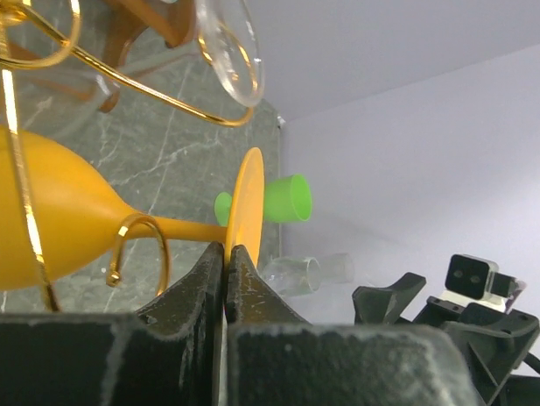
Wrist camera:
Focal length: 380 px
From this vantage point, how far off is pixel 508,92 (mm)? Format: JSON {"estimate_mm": 801}
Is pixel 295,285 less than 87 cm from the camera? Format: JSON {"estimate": true}
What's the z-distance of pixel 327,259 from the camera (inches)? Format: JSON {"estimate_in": 27.4}
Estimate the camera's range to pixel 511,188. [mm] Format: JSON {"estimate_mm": 752}
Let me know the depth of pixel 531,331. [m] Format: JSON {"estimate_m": 0.334}
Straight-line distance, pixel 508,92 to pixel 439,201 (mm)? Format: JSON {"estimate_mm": 258}
